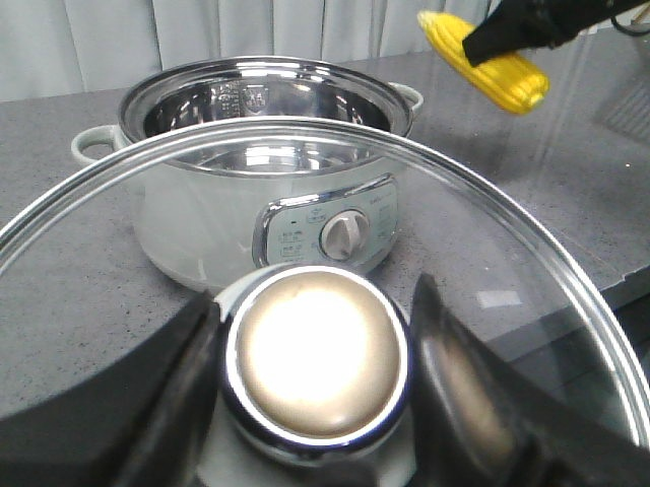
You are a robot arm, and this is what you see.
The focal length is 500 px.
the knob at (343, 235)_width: 4 centimeters
